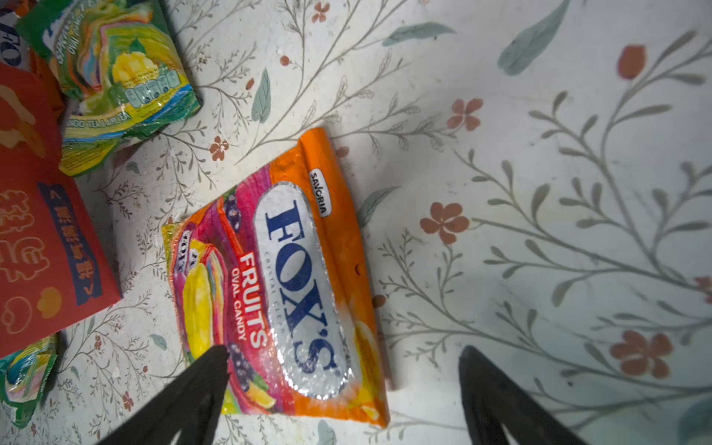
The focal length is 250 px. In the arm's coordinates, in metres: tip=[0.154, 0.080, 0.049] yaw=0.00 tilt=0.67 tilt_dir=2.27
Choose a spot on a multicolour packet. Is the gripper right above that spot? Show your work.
Multicolour packet: pixel (270, 288)
Where the gripper would land: (365, 333)
Offset right in the image ≈ -0.046 m
Offset up in the image ≈ 0.018 m
Image right, in the arm's axes = (cos(yaw), sin(yaw)) = (cos(0.00), sin(0.00)) = (1.000, 0.000)
Image up, in the arm's axes = (-sin(yaw), cos(yaw)) = (0.000, 1.000)
Move = offset right × image right + offset up × image up = -0.046 × (1.000, 0.000) + 0.018 × (0.000, 1.000) = (-0.046, 0.018) m
Goal = tip + move = (0.154, 0.080) + (-0.046, 0.018) = (0.108, 0.098) m
Length of the move = √((-0.046)² + 0.018²) = 0.049 m
Lined up (within 0.02 m)? 0.049 ≥ 0.02, so no
